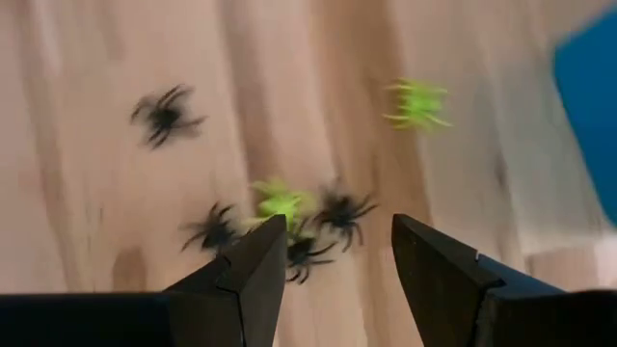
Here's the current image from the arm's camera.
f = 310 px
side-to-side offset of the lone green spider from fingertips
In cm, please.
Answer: Measured left/right from the fingertips, the lone green spider sits 4.1 centimeters right.
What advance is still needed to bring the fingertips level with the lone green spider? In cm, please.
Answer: Depth-wise, along the approach, the lone green spider lies in front of the fingers by 6.7 centimeters.
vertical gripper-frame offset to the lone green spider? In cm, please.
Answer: The up/down move of the end effector in its own frame that lines it up with the lone green spider is 3.3 centimeters up.
